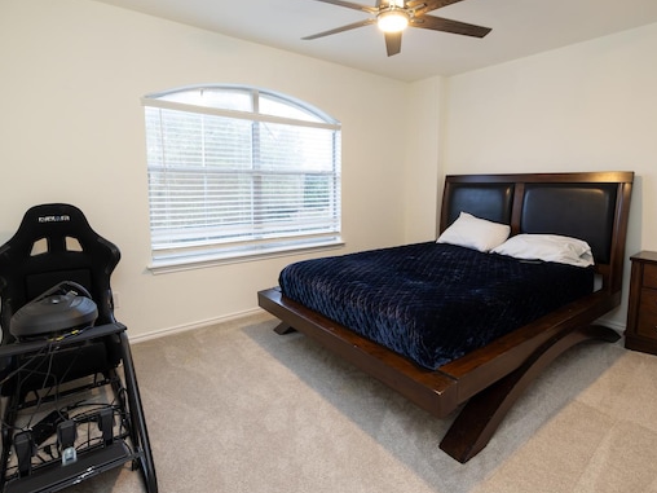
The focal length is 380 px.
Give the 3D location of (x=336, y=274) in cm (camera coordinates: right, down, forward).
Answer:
(7, 20, 268)

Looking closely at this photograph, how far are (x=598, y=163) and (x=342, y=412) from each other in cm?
307

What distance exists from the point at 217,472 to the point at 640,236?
3.57 m

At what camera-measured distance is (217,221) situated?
3629 mm

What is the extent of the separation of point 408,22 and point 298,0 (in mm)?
900

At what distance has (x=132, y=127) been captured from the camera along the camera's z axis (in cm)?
311

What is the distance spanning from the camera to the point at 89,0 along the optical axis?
9.40 ft

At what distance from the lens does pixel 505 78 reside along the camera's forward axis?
3.88 meters

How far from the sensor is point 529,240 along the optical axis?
3.24m

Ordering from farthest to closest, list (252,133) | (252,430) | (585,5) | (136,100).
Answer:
(252,133) → (136,100) → (585,5) → (252,430)

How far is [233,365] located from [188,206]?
1.47 metres

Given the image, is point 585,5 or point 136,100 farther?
point 136,100

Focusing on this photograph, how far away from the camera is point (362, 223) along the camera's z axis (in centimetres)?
452

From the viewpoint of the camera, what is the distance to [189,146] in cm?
341

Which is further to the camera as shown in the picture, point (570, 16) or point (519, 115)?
point (519, 115)

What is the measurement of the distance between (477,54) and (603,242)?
2099mm

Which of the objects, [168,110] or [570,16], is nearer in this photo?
[570,16]

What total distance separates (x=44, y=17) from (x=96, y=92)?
1.62 ft

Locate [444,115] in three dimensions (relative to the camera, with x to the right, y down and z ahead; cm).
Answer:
(138, -154, 446)

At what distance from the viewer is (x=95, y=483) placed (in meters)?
1.77

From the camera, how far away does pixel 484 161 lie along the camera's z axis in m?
4.16

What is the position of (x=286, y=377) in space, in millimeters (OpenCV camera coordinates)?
(-277, 893, 2635)

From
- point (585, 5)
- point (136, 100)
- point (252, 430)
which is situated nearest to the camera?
point (252, 430)
